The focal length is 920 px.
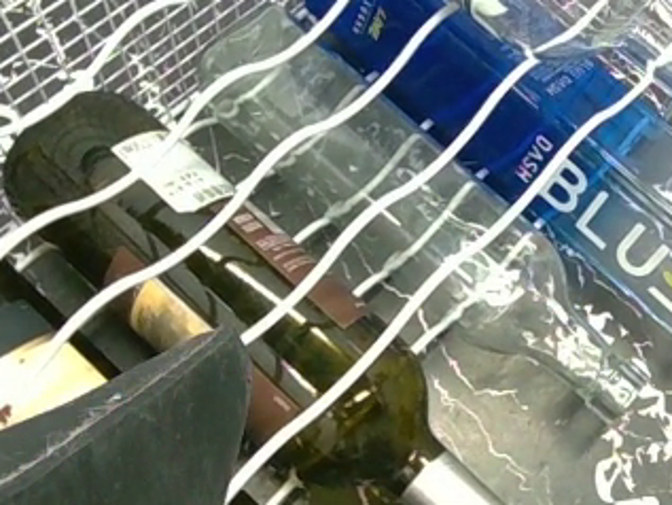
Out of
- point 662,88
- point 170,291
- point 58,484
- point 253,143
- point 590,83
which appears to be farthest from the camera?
point 253,143

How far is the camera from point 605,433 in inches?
17.40

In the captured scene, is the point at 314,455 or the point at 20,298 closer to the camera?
the point at 314,455

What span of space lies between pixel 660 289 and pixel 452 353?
0.108 metres

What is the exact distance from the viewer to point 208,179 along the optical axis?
0.416m

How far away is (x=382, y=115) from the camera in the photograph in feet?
1.428

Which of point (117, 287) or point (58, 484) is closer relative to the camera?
point (58, 484)

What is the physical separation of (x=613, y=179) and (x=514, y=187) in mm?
56

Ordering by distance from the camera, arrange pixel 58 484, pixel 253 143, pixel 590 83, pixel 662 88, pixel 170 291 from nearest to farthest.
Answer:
1. pixel 58 484
2. pixel 662 88
3. pixel 170 291
4. pixel 590 83
5. pixel 253 143

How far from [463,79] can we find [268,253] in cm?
13.2

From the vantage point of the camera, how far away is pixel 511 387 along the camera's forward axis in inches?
17.80

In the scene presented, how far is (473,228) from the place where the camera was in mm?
441

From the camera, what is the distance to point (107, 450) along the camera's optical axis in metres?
0.108

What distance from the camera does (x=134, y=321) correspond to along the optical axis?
0.405 meters

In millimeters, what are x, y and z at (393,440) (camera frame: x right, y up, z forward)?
(24, -76, 378)

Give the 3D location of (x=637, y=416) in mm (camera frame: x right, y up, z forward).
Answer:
(151, -83, 445)

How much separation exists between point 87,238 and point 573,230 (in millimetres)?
220

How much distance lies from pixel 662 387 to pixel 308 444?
0.191 metres

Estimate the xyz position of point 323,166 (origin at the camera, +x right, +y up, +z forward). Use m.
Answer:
(-0.004, 0.040, 0.439)

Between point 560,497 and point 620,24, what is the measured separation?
8.84 inches

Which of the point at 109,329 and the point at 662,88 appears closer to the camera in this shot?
the point at 662,88

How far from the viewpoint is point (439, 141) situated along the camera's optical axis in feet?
1.564

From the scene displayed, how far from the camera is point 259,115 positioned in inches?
17.65
